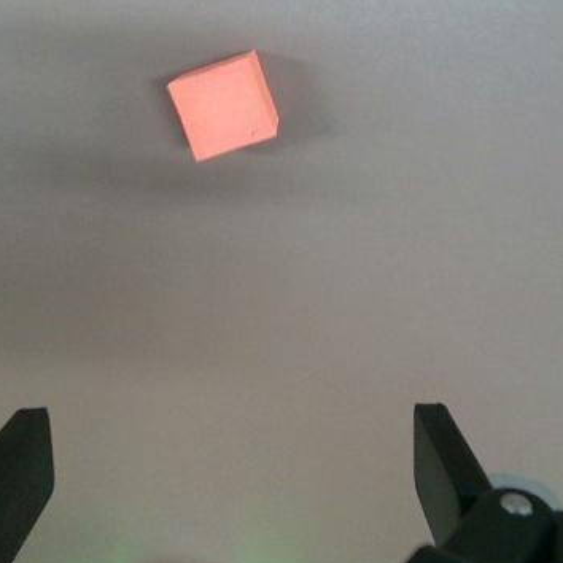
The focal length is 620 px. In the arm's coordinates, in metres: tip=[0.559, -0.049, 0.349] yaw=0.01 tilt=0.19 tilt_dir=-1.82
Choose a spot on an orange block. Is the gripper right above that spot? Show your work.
Orange block: at (223, 100)
Spot straight below the gripper: (277, 135)
Gap right in the image ≈ -0.037 m
Gap up in the image ≈ 0.037 m
Image right, in the arm's axes = (cos(yaw), sin(yaw)) = (cos(0.01), sin(0.01)) = (1.000, 0.010)
Image up, in the arm's axes = (-sin(yaw), cos(yaw)) = (-0.010, 1.000)
Move = gap right × image right + gap up × image up = -0.037 × (1.000, 0.010) + 0.037 × (-0.010, 1.000) = (-0.037, 0.037) m
New position = tip + move = (0.559, -0.049) + (-0.037, 0.037) = (0.522, -0.012) m
Distance to move = √((-0.037)² + 0.037²) = 0.052 m
Lined up (within 0.02 m)? 0.052 ≥ 0.02, so no
